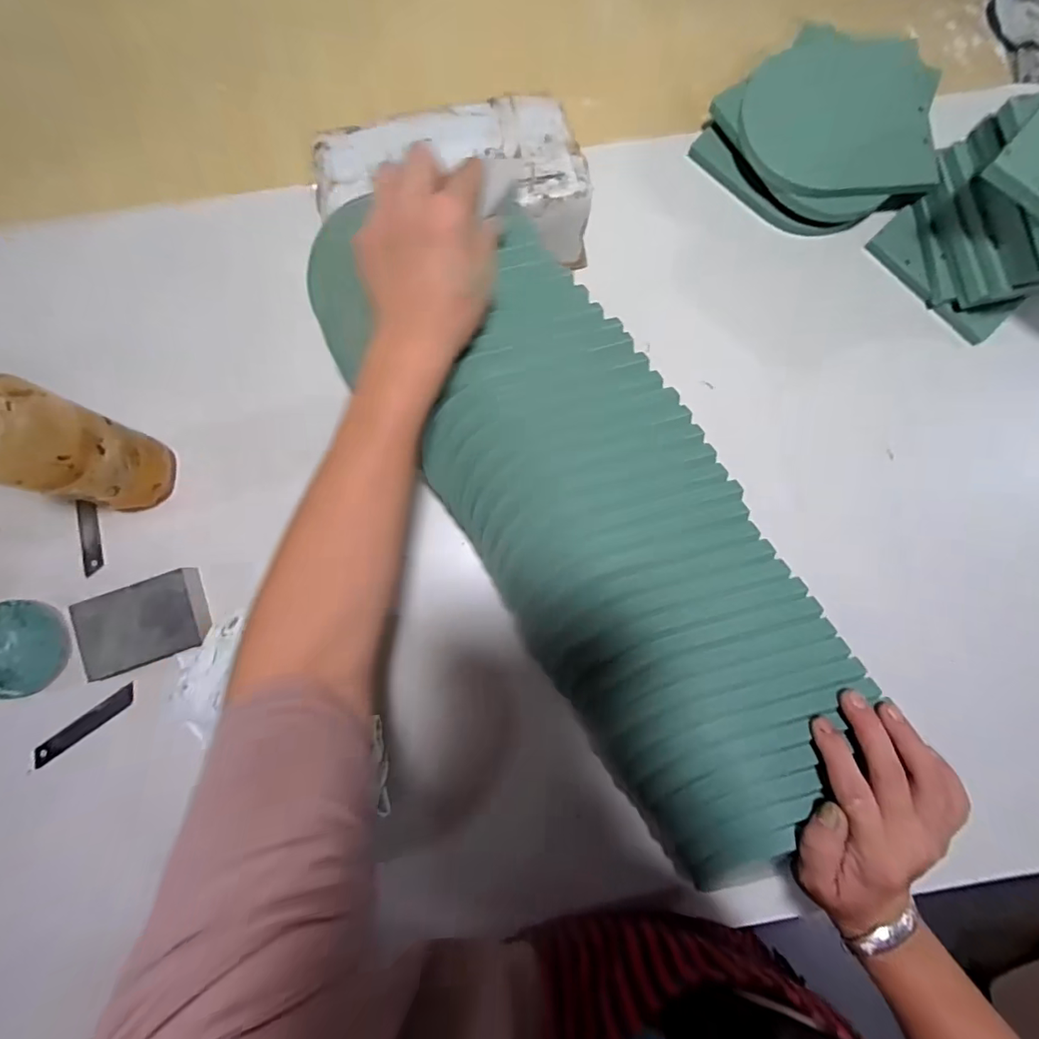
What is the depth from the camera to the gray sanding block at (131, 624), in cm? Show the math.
Opposite edges: (77, 646), (206, 602)
Actual size parallel to the image plane ~ 12.0 cm
Apparent size = sqrt((206 - 77)**2 + (646 - 602)**2) = 136 px
Focal length ~ 490 px
Depth = focal length * actual size / apparent size = 490 * 12.0 / 136 = 43.2 cm
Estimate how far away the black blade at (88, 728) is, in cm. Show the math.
Opposite edges: (32, 762), (134, 691)
Actual size parallel to the image plane ~ 11.1 cm
Apparent size = sqrt((134 - 32)**2 + (762 - 691)**2) = 124 px
Depth = focal length * actual size / apparent size = 490 * 11.1 / 124 = 43.9 cm
